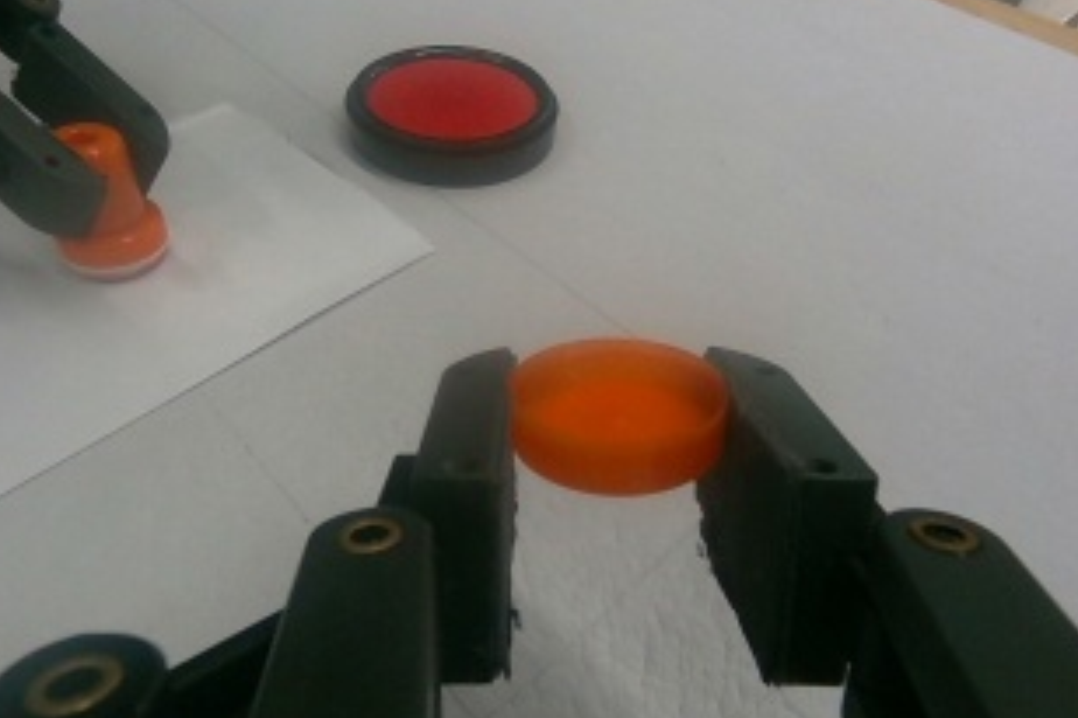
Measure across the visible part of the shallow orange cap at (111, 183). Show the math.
Real span ≈ 3.6 cm
Endpoints: (110, 126), (114, 277)
Apparent span = sqrt((114 - 110)^2 + (277 - 126)^2) = 151 px
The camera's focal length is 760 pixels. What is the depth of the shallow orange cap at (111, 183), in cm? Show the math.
Distance = focal length * real span / apparent span = 760 * 3.6 / 151 = 18.1 cm
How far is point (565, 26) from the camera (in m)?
0.319
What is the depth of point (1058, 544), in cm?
16.3
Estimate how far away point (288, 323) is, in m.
0.190
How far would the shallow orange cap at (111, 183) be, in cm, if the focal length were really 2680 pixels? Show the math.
Distance = focal length * real span / apparent span = 2680 * 3.6 / 151 = 63.9 cm
